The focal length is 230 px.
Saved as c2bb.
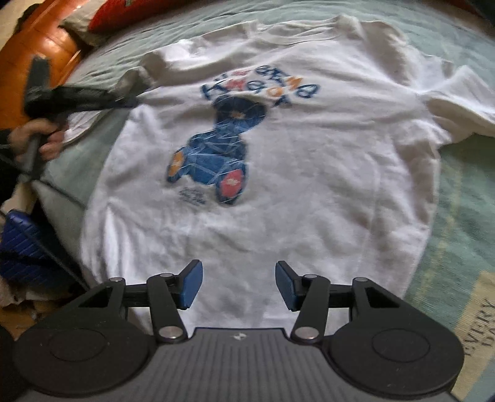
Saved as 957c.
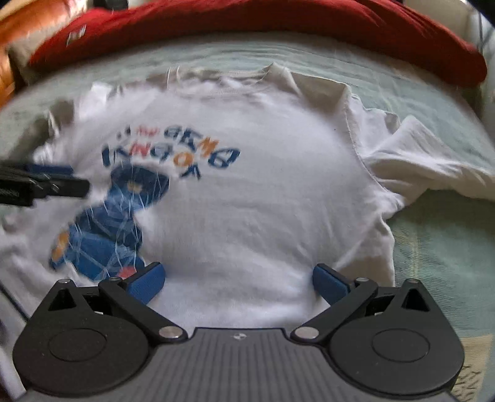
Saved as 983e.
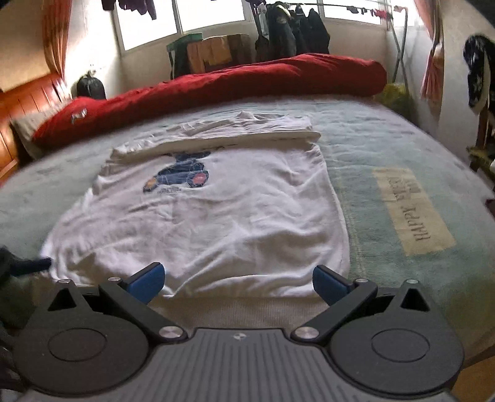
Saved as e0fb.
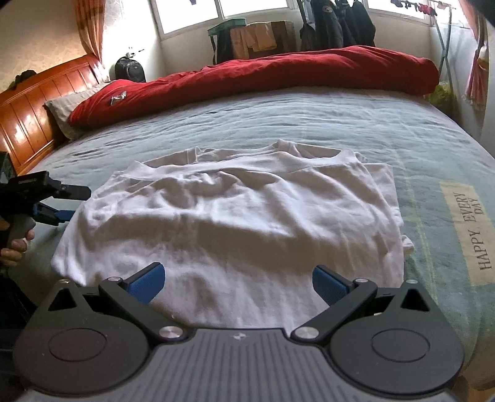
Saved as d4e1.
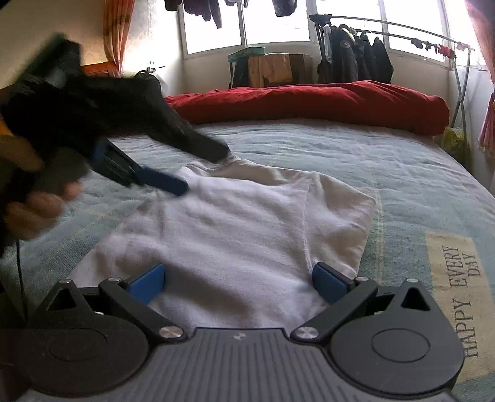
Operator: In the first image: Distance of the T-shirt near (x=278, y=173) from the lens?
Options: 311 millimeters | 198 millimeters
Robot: 198 millimeters
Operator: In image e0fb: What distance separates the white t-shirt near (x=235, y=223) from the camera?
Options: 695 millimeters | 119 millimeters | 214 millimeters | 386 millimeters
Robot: 214 millimeters
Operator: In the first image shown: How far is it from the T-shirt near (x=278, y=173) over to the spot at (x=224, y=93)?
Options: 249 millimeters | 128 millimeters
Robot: 128 millimeters
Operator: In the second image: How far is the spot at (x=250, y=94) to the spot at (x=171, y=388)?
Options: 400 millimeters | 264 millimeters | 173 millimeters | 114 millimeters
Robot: 264 millimeters
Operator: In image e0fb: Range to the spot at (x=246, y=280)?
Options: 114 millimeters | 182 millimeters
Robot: 182 millimeters
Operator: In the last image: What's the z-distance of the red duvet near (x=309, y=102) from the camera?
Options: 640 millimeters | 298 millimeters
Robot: 640 millimeters
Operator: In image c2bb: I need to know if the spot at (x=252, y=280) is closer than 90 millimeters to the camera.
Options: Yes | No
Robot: No
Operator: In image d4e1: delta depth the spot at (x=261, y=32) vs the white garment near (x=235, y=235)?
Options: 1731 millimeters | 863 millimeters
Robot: 1731 millimeters
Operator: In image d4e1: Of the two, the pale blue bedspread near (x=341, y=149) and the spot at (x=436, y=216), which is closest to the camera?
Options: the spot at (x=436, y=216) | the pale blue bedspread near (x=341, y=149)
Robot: the spot at (x=436, y=216)
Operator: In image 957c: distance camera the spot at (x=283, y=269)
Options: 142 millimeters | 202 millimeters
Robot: 142 millimeters
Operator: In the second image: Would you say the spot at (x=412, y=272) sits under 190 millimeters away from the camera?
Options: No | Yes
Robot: Yes
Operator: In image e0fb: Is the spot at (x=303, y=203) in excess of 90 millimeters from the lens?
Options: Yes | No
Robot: Yes
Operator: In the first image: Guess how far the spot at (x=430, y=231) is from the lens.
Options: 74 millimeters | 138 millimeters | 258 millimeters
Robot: 138 millimeters
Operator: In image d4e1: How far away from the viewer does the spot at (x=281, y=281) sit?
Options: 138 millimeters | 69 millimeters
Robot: 138 millimeters
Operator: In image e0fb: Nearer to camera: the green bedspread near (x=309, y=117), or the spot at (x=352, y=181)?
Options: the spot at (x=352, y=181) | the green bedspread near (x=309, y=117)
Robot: the spot at (x=352, y=181)
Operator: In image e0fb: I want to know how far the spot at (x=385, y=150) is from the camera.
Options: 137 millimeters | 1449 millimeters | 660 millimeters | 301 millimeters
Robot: 301 millimeters
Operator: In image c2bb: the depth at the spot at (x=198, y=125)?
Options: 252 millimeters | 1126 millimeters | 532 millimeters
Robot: 252 millimeters
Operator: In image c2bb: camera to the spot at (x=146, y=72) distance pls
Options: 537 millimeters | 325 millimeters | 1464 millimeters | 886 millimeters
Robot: 325 millimeters
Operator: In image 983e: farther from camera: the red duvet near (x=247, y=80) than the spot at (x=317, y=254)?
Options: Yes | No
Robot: Yes
